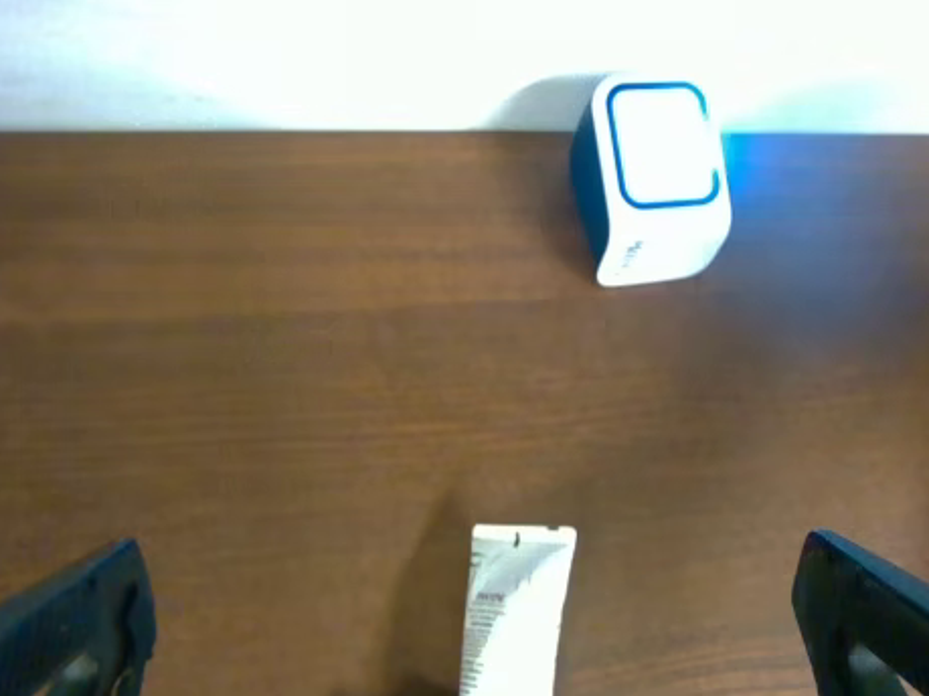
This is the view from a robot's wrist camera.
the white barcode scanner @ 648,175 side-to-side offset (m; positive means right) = 0.11
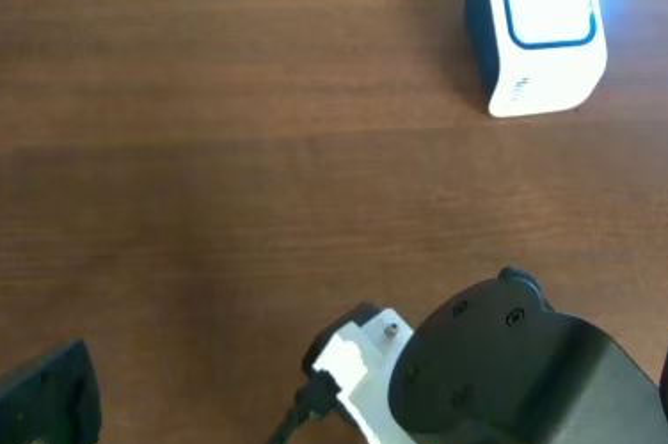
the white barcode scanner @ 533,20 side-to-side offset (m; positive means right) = 0.11
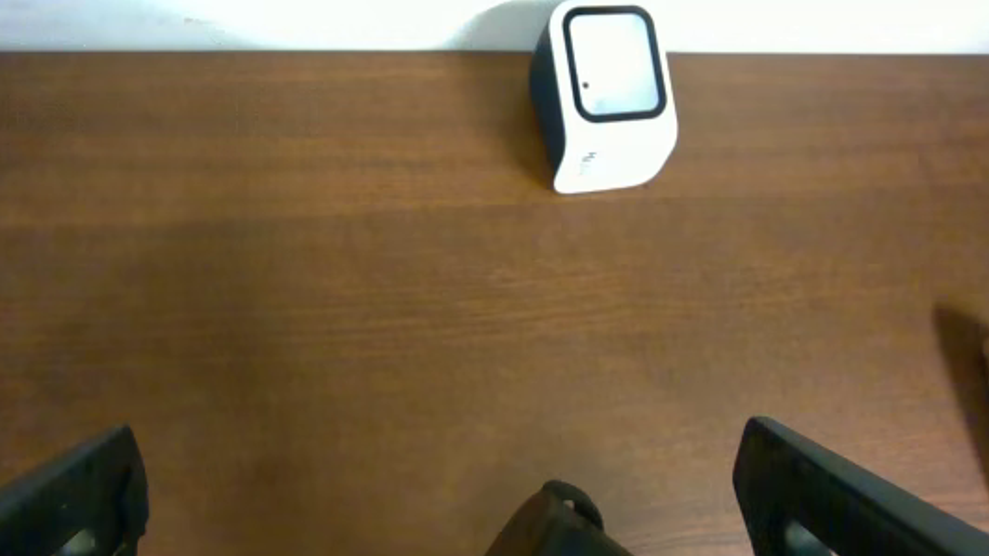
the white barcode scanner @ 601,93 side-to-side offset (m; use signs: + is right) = 0.11
